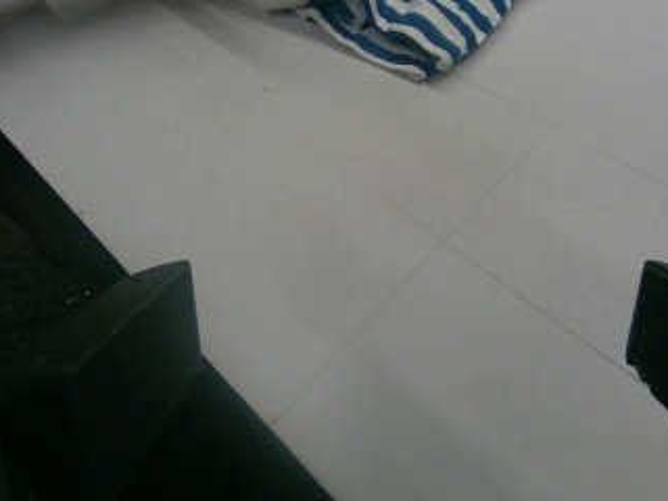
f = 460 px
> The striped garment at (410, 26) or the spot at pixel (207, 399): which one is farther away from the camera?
Ranking the striped garment at (410, 26) and the spot at pixel (207, 399) by depth, the farther comes out as the striped garment at (410, 26).
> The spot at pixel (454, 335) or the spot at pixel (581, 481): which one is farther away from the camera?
Ranking the spot at pixel (454, 335) and the spot at pixel (581, 481) by depth, the farther comes out as the spot at pixel (454, 335).
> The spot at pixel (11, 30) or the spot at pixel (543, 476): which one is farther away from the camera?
Ranking the spot at pixel (11, 30) and the spot at pixel (543, 476) by depth, the farther comes out as the spot at pixel (11, 30).
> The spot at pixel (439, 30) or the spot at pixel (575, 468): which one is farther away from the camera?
Ranking the spot at pixel (439, 30) and the spot at pixel (575, 468) by depth, the farther comes out as the spot at pixel (439, 30).
